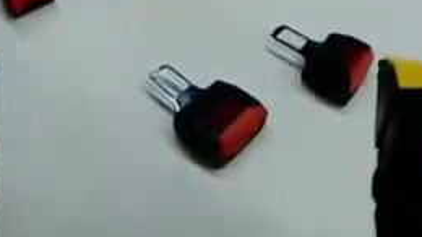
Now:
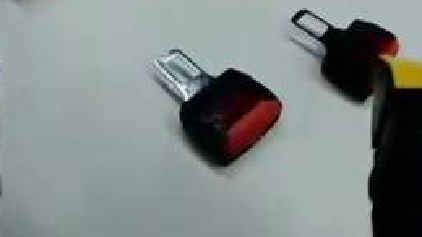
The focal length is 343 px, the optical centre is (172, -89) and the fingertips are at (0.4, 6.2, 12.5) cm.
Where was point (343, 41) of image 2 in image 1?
[321, 53]
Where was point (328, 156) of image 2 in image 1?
[314, 158]
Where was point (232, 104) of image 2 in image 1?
[222, 113]
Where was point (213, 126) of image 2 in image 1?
[205, 132]
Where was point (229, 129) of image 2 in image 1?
[221, 134]
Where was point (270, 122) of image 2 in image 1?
[257, 128]
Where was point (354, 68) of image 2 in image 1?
[333, 77]
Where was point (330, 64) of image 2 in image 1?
[309, 74]
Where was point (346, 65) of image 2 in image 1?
[325, 75]
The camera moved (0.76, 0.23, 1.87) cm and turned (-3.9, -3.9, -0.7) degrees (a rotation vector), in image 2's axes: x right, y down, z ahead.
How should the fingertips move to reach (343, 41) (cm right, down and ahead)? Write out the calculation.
Same point in image 1: (321, 53)
Lens distortion: too large to triangulate
Estimated depth ~ 20.4 cm
Right of the camera ~ 11.8 cm
Down from the camera ~ 9.0 cm
From the fingertips = (right, down, depth) - fingertips = (11.8, 9.0, 20.4) - (0.4, 6.2, 12.5) = (11.4, 2.8, 7.9) cm
If I closed now, would that point be between the fingertips? no
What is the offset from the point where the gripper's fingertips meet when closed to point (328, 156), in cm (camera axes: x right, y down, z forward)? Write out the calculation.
Same point in image 1: (314, 158)
Lens distortion: noticeable, but triangulation still works here
With the camera's turn undone = (314, 158) rotated by (3.9, 3.9, 0.7) degrees = (332, 133)
Disparity in y = 133 - 156 = -23 px
Pixels from centre = 133 - (-89) = 222 px
Depth = (focal length * move down - pixels from centre * move ahead) / disparity = (343 * 0.23 - 222 * 1.87) / (-23) = (78.89 - 415.14) / (-23) = -336.25 / (-23) = 14.6 cm
Right of the camera ~ 9.1 cm
Down from the camera ~ 14.2 cm
From the fingertips = (right, down, depth) - fingertips = (9.1, 14.2, 14.6) - (0.4, 6.2, 12.5) = (8.7, 8.0, 2.1) cm
If I closed now, would that point be between the fingertips? no
